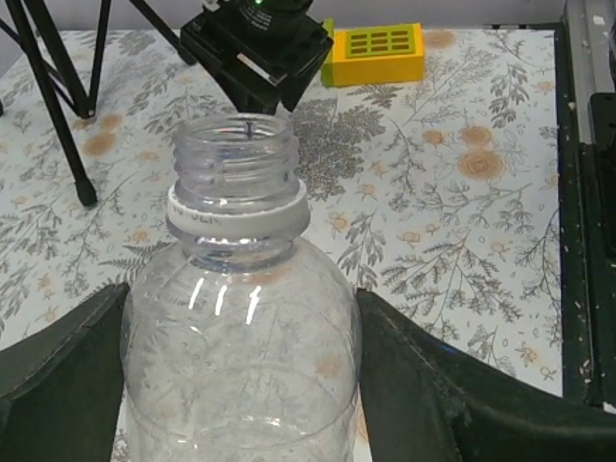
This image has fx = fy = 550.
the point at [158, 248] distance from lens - 494 mm
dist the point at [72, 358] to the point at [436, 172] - 462 mm
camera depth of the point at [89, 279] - 480 mm
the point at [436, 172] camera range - 523 mm
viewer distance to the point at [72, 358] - 97 mm
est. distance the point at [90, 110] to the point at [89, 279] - 241 mm
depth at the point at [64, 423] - 93 mm
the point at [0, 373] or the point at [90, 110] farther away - The point at [90, 110]
